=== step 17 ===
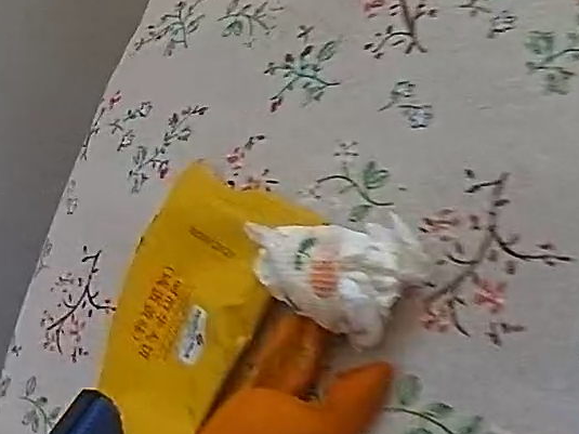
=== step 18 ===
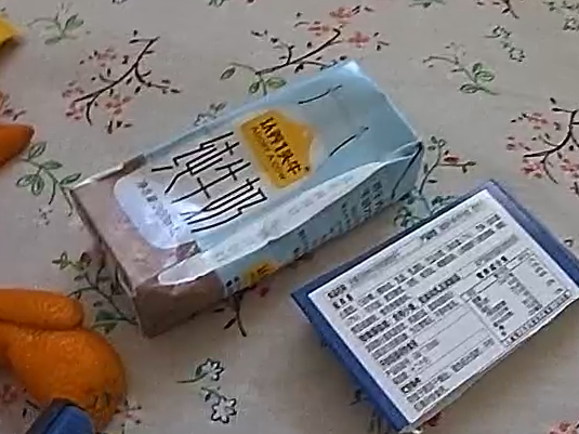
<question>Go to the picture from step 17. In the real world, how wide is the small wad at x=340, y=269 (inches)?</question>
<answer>approximately 1.4 inches</answer>
